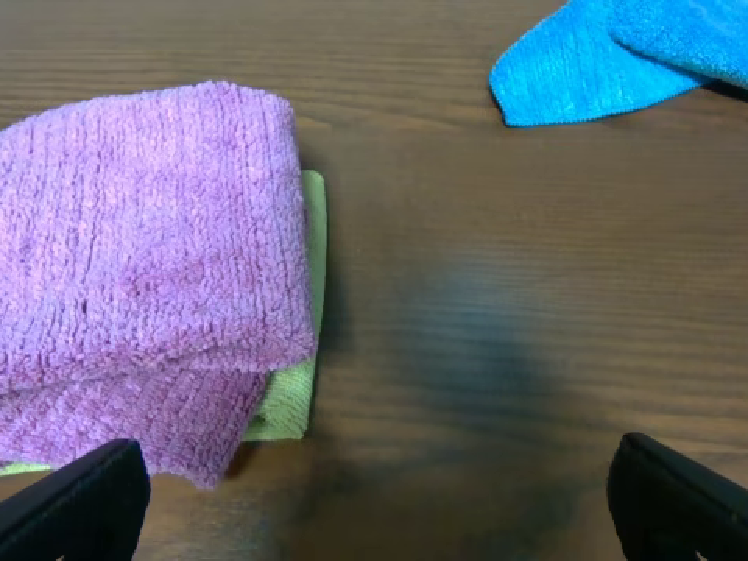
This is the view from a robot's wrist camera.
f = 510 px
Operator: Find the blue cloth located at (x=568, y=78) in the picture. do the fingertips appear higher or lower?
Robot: Lower.
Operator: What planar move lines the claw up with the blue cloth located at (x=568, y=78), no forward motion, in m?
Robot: 0.115 m right and 0.050 m up.
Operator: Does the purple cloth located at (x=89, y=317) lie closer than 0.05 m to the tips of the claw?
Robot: No.
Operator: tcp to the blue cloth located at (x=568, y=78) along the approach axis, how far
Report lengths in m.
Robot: About 0.241 m.
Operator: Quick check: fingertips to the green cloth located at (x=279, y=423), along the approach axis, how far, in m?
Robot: About 0.074 m.
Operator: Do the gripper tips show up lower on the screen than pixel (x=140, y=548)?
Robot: No.
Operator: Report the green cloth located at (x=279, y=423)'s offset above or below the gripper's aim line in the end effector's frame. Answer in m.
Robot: 0.057 m down.
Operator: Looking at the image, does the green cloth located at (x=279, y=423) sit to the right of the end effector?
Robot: No.
